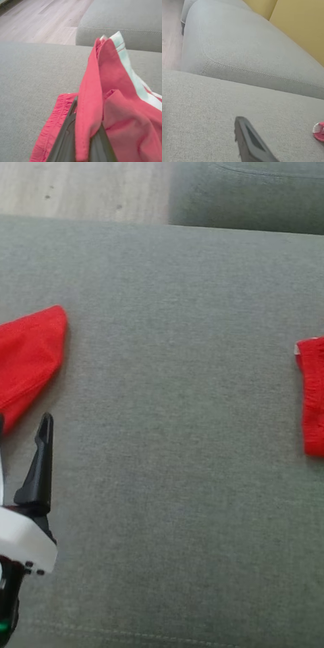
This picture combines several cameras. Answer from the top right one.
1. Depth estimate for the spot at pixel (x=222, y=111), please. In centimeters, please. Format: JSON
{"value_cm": 34.6}
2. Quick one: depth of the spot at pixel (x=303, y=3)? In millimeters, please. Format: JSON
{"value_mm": 1355}
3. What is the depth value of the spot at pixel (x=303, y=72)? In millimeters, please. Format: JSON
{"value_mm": 790}
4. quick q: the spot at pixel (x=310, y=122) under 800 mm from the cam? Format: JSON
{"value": true}
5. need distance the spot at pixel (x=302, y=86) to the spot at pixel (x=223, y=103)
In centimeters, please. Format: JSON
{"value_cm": 44.8}
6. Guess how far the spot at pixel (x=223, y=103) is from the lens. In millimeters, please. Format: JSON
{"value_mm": 369}
